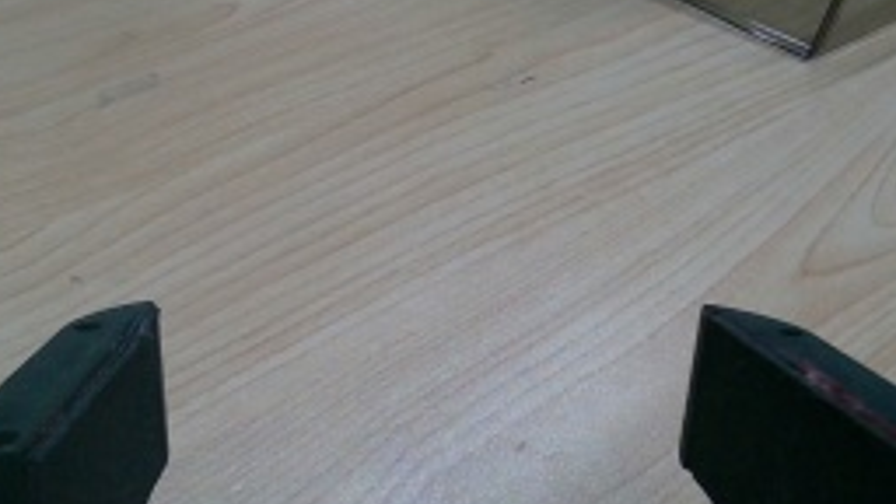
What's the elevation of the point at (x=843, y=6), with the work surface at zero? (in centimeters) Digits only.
1.8
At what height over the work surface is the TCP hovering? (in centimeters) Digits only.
3.9
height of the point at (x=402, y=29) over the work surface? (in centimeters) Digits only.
0.0
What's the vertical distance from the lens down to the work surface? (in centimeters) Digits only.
12.5
